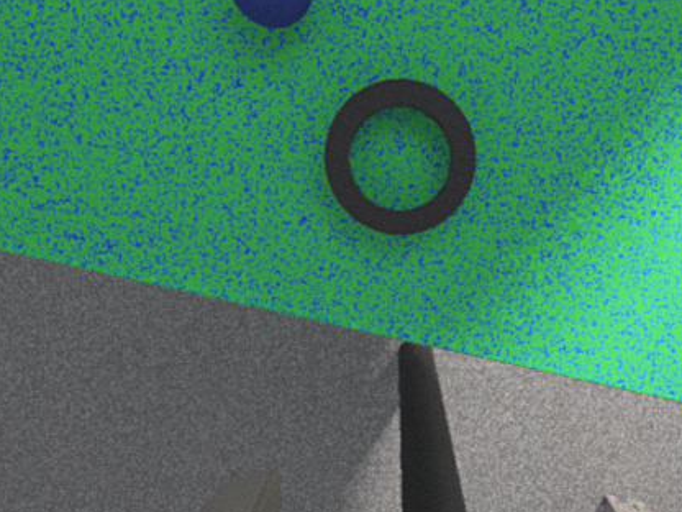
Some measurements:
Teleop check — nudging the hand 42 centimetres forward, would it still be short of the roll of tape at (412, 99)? Nope
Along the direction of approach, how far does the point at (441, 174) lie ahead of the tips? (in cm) Roughly 31.5 centimetres
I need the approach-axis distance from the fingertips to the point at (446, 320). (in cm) Roughly 31.3 centimetres
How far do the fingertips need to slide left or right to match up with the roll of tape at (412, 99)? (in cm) 1.5 centimetres left
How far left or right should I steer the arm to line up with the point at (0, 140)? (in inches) 12.5 inches left
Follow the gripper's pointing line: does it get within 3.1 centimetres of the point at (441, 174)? Nope
